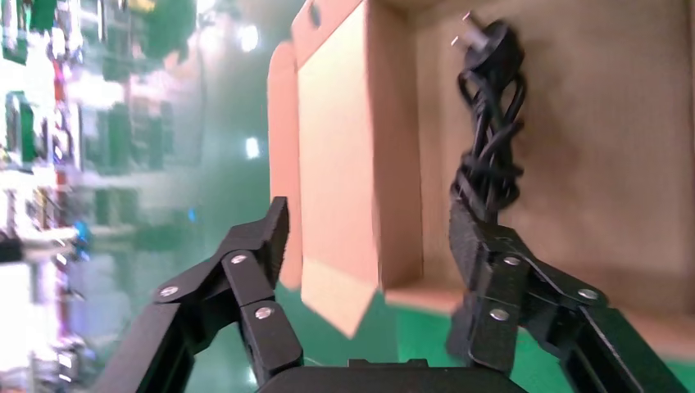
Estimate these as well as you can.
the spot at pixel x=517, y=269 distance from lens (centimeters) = 11
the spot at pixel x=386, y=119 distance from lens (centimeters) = 30
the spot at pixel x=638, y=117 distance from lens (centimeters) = 20
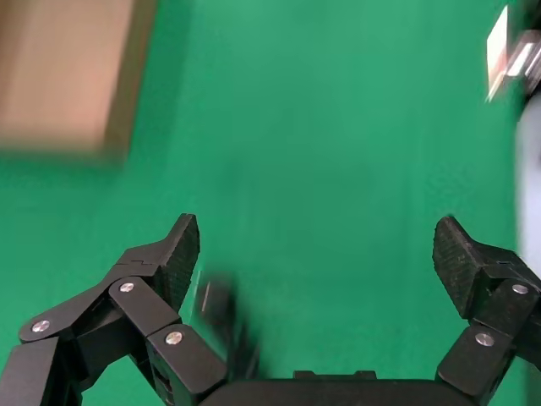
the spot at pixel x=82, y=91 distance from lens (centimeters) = 40
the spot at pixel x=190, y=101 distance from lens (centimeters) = 39
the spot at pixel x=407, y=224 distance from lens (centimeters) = 34
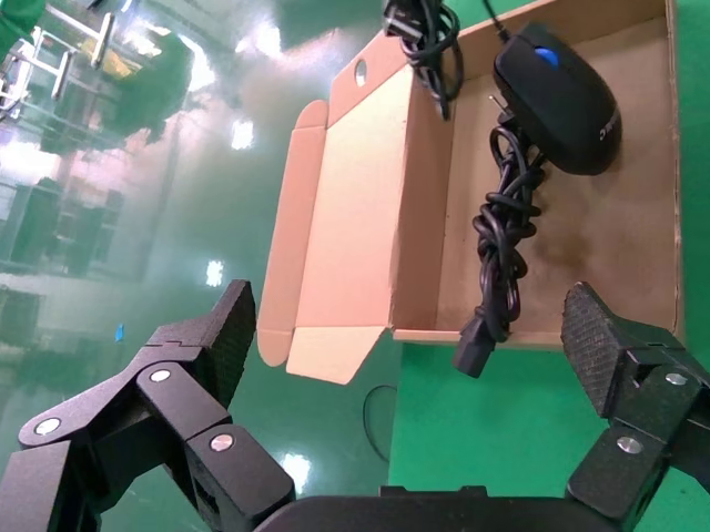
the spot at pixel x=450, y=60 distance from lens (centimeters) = 40
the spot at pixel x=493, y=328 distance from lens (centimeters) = 29
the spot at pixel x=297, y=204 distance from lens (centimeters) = 54
